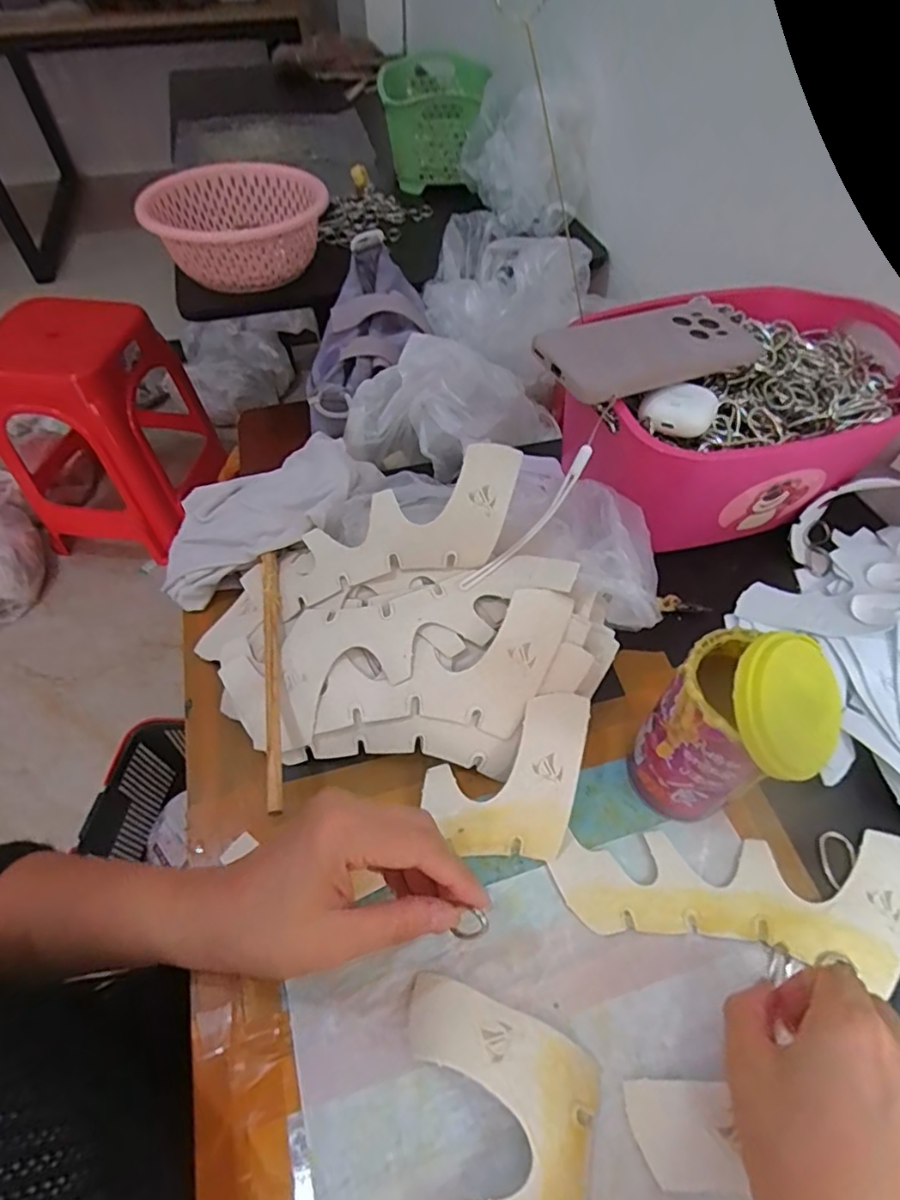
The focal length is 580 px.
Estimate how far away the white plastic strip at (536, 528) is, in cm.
40.2
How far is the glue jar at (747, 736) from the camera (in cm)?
31.0
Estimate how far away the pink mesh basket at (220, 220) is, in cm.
75.5
